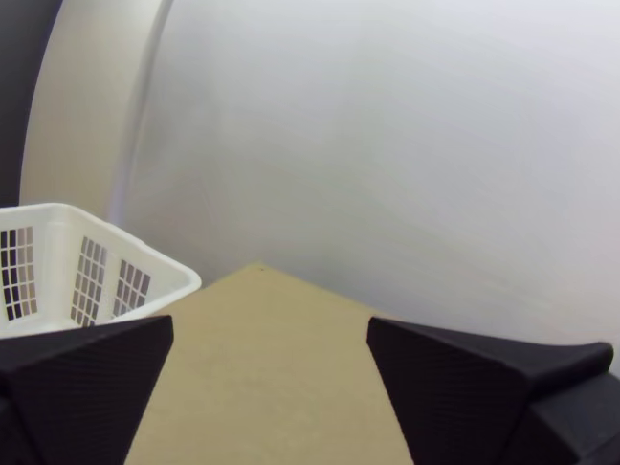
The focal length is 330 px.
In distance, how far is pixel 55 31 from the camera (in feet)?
2.35

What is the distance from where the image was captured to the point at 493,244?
22.50 inches

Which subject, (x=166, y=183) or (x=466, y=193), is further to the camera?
(x=166, y=183)

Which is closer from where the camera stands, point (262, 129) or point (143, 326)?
point (143, 326)

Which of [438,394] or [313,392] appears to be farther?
[313,392]

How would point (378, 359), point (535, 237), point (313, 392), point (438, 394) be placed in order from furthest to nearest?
point (535, 237) > point (313, 392) > point (378, 359) > point (438, 394)

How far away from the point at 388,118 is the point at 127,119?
1.969ft

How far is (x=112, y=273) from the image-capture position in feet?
1.74

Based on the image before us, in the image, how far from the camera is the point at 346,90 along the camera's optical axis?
0.59m

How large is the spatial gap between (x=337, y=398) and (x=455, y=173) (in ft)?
1.50

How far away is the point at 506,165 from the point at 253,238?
0.54 metres

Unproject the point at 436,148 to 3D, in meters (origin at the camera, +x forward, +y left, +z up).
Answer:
(0.572, -0.239, 0.155)

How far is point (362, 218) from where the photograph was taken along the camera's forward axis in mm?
629

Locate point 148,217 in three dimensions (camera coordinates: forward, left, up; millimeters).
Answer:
(732, 388, 38)

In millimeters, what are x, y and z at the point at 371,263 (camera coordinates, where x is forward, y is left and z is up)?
(636, -121, -60)

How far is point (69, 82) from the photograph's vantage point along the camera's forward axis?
0.72m

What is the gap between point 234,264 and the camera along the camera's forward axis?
2.303ft

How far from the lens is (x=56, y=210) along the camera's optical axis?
53.8cm

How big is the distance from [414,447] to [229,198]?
2.132 ft

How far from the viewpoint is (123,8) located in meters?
0.64

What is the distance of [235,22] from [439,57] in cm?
43.2

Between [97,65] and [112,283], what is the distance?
62.2 cm

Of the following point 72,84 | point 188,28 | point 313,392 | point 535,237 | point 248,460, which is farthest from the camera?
point 72,84
